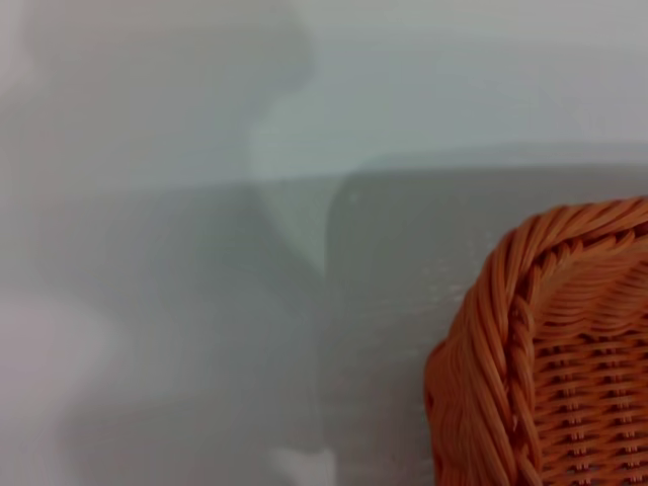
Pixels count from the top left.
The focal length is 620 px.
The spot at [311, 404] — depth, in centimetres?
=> 27.9 centimetres
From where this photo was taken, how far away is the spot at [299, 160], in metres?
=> 0.291 metres
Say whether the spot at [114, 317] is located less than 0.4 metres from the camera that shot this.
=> Yes
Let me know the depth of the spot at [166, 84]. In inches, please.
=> 11.3 inches
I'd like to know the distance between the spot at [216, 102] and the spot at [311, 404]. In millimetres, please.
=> 146 millimetres
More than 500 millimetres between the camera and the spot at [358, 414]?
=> No
